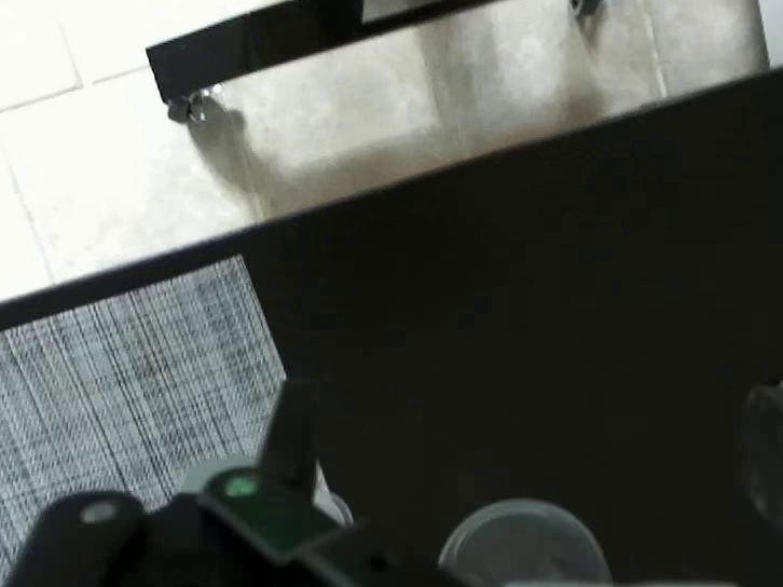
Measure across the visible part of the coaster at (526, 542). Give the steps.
Real size: about 8.2 cm
Opposite edges: (441, 549), (595, 538)
Size in pixels = sqrt((595 - 441)^2 + (549 - 538)^2) = 154 px
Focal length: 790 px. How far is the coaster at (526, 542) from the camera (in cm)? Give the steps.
Depth = focal length * real size / size in pixels = 790 * 8.2 / 154 = 42.1 cm
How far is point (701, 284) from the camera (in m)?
0.426
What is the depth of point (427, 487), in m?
0.442
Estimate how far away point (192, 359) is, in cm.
42.2
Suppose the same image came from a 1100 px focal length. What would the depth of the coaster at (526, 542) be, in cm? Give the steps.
Depth = focal length * real size / size in pixels = 1100 * 8.2 / 154 = 58.6 cm
